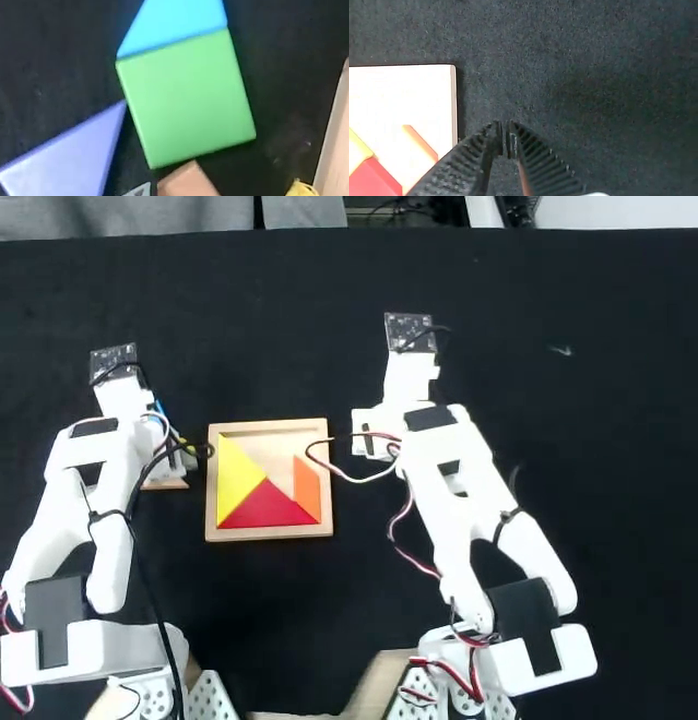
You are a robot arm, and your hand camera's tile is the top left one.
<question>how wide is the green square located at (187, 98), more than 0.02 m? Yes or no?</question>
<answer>yes</answer>
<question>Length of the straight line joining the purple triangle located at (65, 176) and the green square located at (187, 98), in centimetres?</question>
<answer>About 4.4 cm apart.</answer>
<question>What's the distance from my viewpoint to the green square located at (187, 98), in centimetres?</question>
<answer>11.6 cm from the camera.</answer>
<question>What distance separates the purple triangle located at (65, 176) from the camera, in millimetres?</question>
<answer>Somewhere near 121 mm.</answer>
